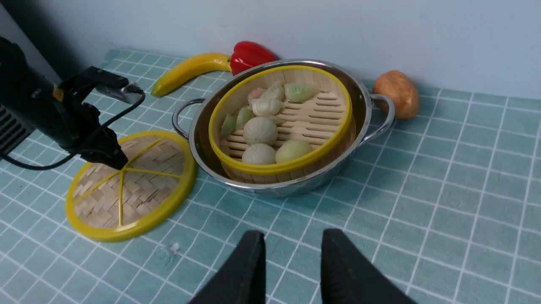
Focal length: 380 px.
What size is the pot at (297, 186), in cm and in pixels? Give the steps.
True size ≈ 26.8 cm
Edge pixels: (204, 170), (363, 84)
Size in pixels = √((363 − 204)² + (170 − 84)²) = 181 px
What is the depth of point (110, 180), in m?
0.63
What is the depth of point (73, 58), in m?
1.16
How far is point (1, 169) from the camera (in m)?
0.76
